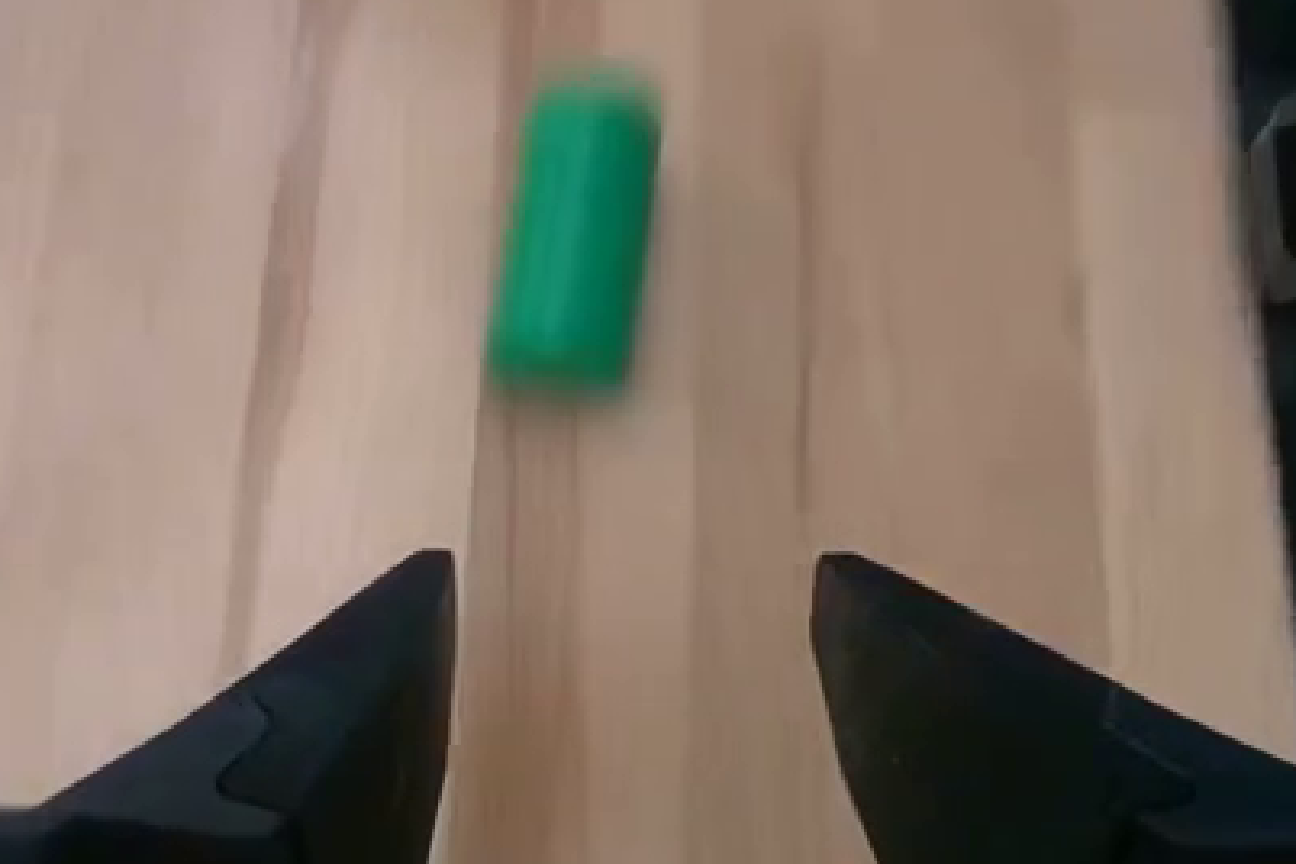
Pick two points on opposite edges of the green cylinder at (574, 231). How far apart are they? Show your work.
Physical span ≈ 2.9 cm
Edges: (508, 220), (645, 243)
Span in the image = sqrt((645 - 508)^2 + (243 - 220)^2) = 139 px
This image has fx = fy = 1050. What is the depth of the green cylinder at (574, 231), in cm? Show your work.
Distance = focal length * physical span / span in the image = 1050 * 2.9 / 139 = 21.9 cm
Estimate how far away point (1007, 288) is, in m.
0.25
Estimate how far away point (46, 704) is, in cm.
20.2
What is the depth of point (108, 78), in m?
0.24
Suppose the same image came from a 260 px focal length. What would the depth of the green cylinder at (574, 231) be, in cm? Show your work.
Distance = focal length * physical span / span in the image = 260 * 2.9 / 139 = 5.4 cm
